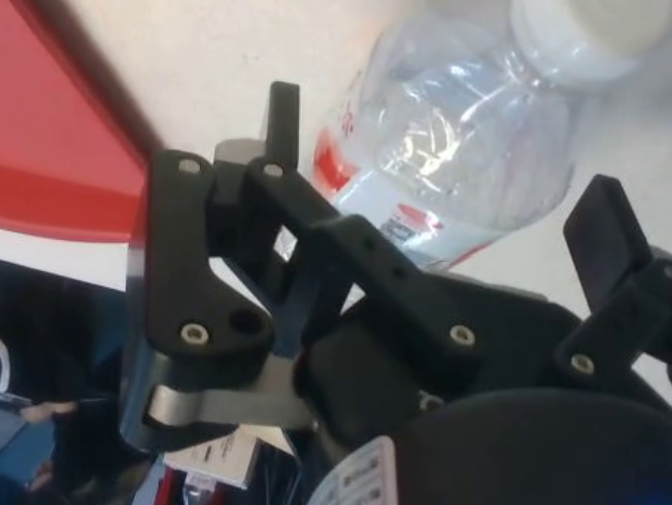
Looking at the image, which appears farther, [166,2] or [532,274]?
[532,274]

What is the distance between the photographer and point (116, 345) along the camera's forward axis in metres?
2.232

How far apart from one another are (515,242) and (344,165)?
0.173m

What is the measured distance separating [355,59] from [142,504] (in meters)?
4.952

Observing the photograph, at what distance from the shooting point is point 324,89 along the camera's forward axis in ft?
1.092

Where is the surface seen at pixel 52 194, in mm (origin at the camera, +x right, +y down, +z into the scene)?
(-161, -33, 513)

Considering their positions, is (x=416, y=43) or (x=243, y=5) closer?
(x=416, y=43)

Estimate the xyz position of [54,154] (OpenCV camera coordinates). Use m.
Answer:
(-0.150, -0.052, 0.481)

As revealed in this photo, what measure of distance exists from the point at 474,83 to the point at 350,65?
97 mm

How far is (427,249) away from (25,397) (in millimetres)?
2052

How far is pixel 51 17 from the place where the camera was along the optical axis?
34.3 centimetres

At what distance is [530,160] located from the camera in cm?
23.2

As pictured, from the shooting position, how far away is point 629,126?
0.298 meters

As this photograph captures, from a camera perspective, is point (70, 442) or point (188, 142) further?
point (70, 442)

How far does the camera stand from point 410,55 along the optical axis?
233 millimetres

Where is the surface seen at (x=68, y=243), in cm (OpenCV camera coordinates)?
(-19.5, -0.6, 65.8)

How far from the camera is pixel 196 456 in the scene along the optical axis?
1.553 metres

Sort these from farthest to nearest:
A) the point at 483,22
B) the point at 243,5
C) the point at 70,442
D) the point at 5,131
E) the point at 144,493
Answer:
1. the point at 144,493
2. the point at 70,442
3. the point at 5,131
4. the point at 243,5
5. the point at 483,22

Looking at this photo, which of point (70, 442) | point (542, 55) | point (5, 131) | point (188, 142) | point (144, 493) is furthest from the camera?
point (144, 493)

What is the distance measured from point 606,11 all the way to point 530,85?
27mm

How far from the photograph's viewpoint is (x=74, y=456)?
118.66 inches

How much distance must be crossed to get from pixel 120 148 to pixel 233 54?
0.321ft

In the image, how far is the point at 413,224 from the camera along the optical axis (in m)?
0.262
